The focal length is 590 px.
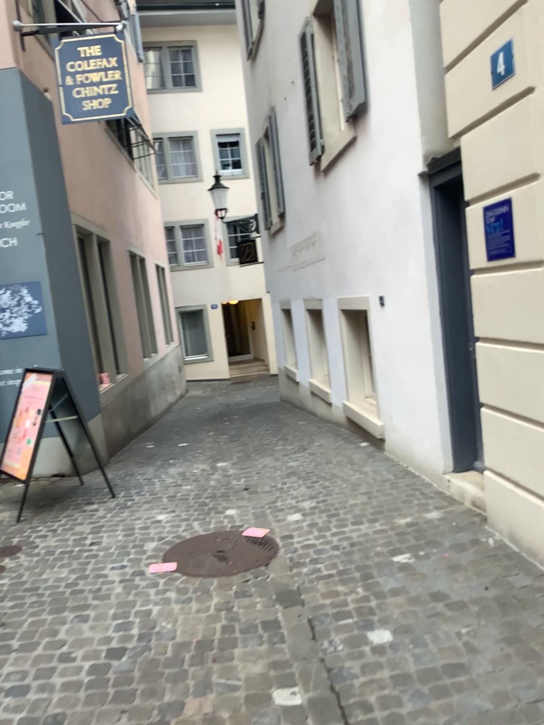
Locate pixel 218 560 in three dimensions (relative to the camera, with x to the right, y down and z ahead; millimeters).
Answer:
(-308, 1208, 3480)

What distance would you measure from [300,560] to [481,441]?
1.22 meters

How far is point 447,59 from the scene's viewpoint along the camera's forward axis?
3.20 metres

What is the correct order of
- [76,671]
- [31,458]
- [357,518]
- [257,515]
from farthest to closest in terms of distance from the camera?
1. [31,458]
2. [257,515]
3. [357,518]
4. [76,671]

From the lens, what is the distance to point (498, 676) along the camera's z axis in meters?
2.19

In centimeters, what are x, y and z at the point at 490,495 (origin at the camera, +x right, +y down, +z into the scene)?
(123, 79, 333)

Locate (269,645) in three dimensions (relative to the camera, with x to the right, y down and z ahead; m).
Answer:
(-0.01, 1.26, 2.58)

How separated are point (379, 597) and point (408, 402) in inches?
78.5

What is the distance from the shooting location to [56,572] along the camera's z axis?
3.45 metres

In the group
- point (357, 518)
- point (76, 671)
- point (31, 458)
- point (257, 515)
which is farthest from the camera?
point (31, 458)

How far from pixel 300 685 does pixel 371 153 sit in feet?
12.3

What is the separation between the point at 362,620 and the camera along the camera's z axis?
269 cm

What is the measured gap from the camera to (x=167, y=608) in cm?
295

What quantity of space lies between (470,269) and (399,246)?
4.03ft

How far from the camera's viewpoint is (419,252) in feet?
13.3

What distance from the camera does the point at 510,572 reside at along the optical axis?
9.48 ft

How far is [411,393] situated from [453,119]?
6.76 ft

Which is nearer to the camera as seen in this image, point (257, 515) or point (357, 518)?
point (357, 518)

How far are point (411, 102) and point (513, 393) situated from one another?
2.11 meters

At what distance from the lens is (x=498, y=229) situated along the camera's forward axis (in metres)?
2.85

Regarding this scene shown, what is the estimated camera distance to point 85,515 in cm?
441
